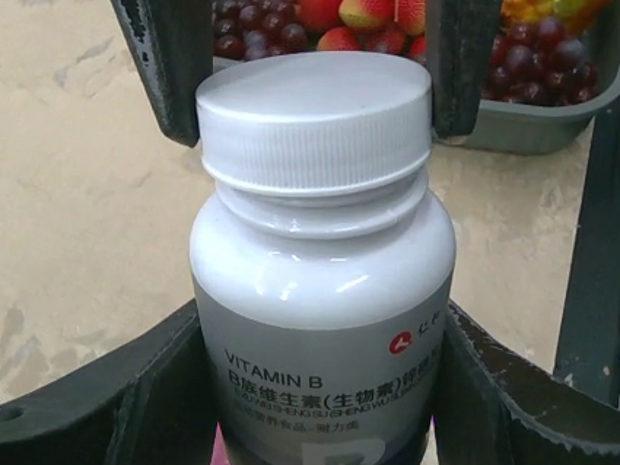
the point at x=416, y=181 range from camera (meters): 0.09
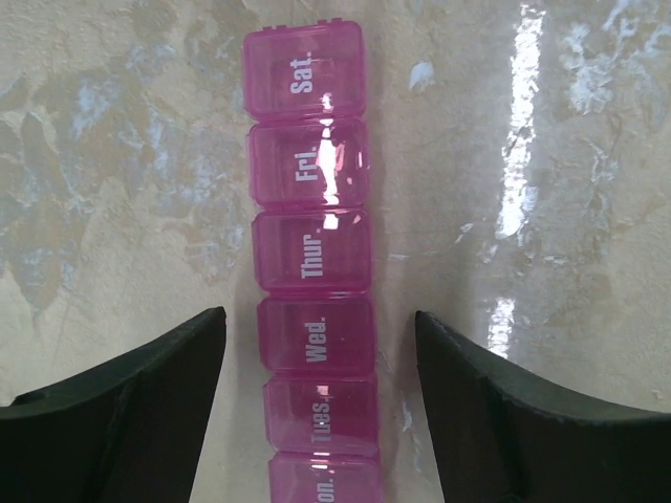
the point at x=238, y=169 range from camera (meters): 0.16
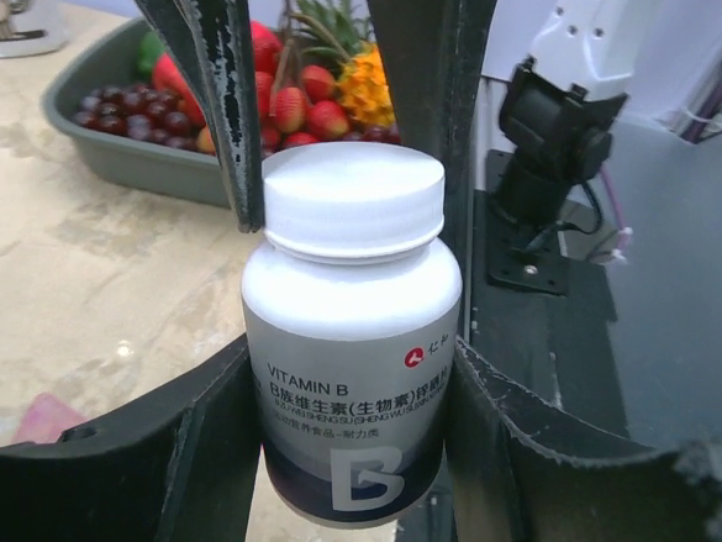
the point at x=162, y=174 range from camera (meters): 0.39
